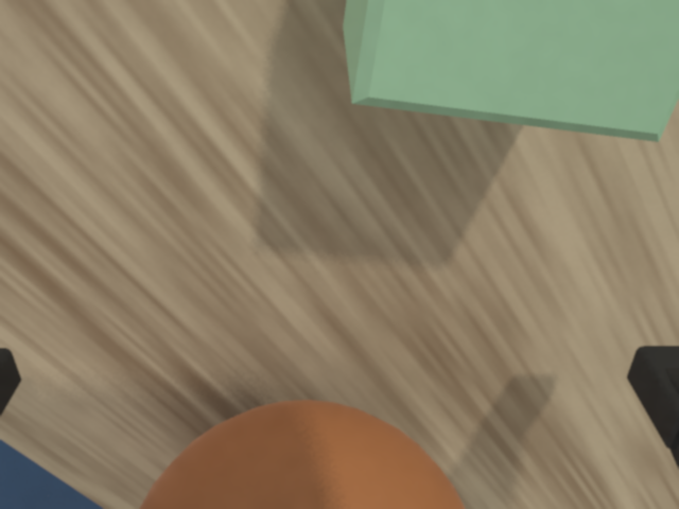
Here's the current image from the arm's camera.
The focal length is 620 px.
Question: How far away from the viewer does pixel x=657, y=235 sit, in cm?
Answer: 11.4 centimetres

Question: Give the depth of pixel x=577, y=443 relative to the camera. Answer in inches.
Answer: 5.8 inches

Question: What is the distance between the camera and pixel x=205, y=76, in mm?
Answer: 95 millimetres

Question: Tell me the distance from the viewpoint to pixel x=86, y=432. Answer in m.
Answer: 0.140 metres

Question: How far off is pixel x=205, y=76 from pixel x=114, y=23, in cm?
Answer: 1.5 centimetres

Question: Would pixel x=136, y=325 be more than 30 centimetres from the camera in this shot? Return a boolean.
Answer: false

